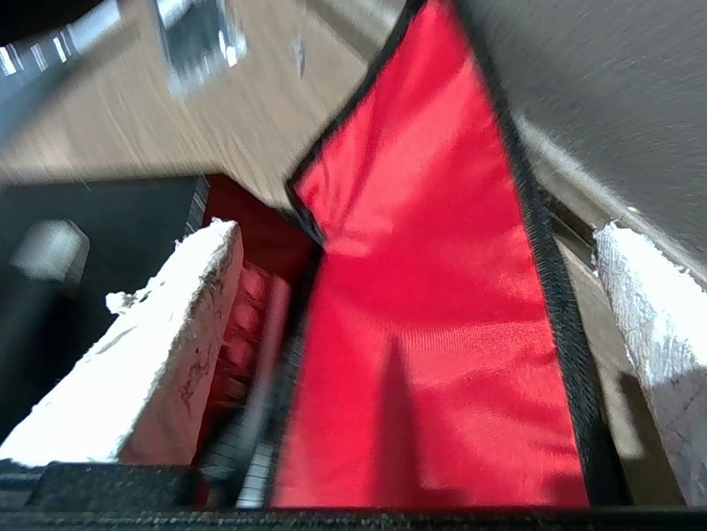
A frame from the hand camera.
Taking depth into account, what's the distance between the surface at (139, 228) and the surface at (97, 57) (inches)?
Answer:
Approx. 19.6 inches.
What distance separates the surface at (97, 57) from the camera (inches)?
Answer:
Approx. 24.8 inches.
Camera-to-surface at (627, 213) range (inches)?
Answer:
Approx. 9.2 inches.
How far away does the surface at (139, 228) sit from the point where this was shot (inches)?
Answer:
Approx. 10.1 inches.
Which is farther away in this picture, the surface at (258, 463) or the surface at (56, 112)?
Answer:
The surface at (56, 112).
